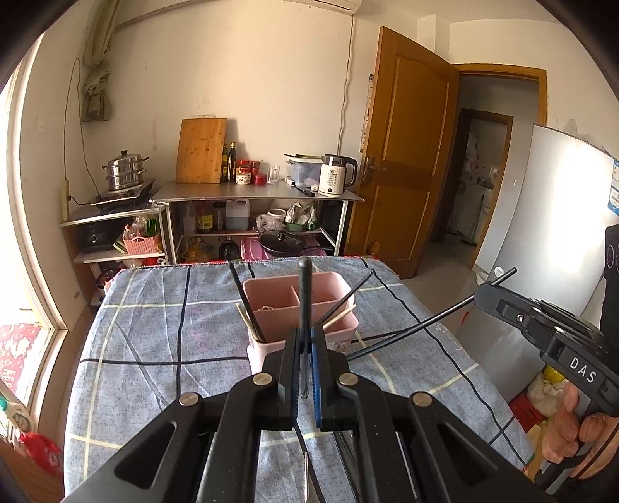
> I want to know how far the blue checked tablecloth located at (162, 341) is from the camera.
35.9 cm
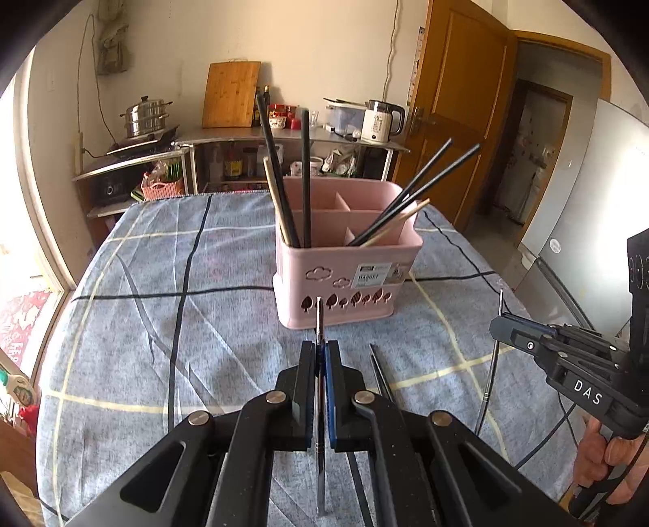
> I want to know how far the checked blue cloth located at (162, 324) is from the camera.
25.0 cm
